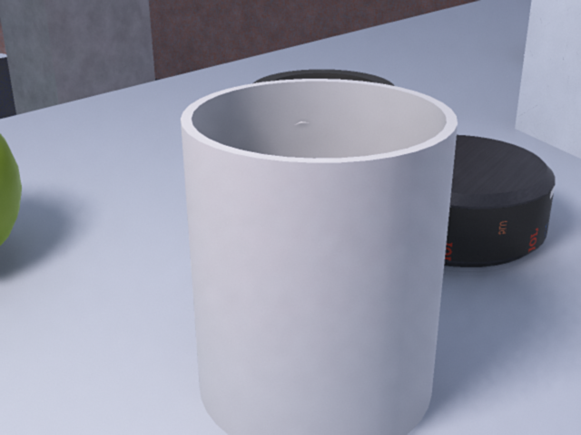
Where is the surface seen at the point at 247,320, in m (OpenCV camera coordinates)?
(-0.012, 0.028, 0.205)

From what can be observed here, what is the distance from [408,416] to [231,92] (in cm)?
11.5

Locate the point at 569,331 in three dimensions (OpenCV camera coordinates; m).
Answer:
(0.105, 0.043, 0.280)

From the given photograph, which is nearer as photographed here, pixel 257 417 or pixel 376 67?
pixel 257 417

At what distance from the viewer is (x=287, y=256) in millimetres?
191

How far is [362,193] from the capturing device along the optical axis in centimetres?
18.4

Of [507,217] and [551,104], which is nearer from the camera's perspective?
[507,217]

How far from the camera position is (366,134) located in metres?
0.251

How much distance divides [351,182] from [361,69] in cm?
48.1

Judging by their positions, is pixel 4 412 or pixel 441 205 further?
pixel 4 412

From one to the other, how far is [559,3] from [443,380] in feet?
0.926

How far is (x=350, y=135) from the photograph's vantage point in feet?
0.832

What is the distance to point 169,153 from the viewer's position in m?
0.457

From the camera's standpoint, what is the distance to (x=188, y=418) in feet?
0.776

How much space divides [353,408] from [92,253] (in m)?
0.171

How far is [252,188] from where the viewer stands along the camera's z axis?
0.187 m

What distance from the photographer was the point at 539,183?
1.054 ft

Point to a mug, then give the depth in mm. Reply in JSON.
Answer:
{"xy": [317, 253], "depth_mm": 190}
